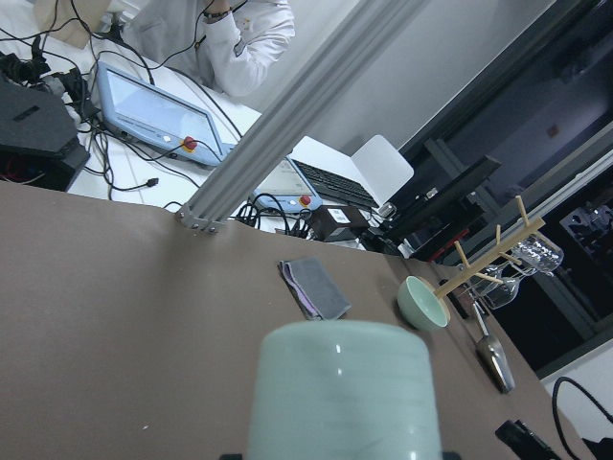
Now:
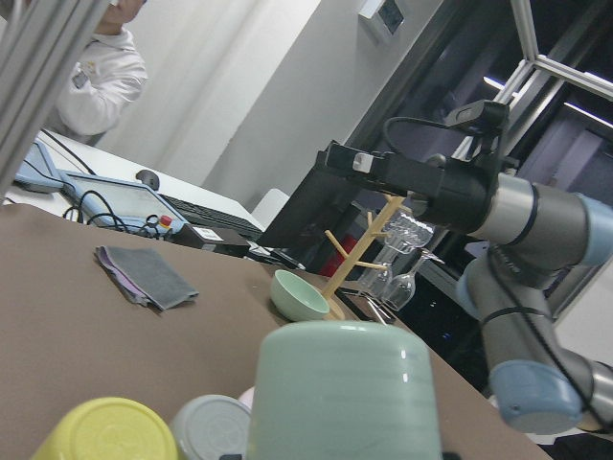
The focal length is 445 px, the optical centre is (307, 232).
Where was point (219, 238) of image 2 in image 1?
[347, 219]
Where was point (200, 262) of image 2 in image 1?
[343, 261]
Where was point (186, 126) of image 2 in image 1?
[304, 60]
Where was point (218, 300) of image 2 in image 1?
[361, 308]
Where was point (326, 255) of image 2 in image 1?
[437, 243]
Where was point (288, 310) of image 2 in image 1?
[412, 318]
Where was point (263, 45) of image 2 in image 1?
out of view
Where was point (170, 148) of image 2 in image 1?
[286, 79]
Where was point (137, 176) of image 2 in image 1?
hidden
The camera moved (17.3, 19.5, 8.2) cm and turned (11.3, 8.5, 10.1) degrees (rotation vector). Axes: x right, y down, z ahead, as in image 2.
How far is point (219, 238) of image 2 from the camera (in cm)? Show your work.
Same point in image 1: (347, 219)
Lens distortion: small
Without the rotation = (347, 219) rotated by (-11.3, -8.5, -10.1) degrees = (286, 306)
Disparity in y = 306 − 238 = 68 px
Pixels from centre = 306 − 232 = 74 px
Depth = (focal length × move down − pixels from centre × move ahead) / disparity = (445 × 19.5 − 74 × 8.2) / 68 = (8677.5 − 606.8) / 68 = 8070.7 / 68 = 118.7 cm
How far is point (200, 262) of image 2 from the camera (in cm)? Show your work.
Same point in image 1: (343, 261)
Lens distortion: small
Without the rotation = (343, 261) rotated by (-11.3, -8.5, -10.1) degrees = (290, 350)
Disparity in x = 290 − 200 = 90 px
Pixels from centre = 290 − 307 = -17 px
Depth = (focal length × move right − pixels from centre × move ahead) / disparity = (445 × 17.3 − (-17) × 8.2) / 90 = (7698.5 − (-139.4)) / 90 = 7837.9 / 90 = 87.1 cm
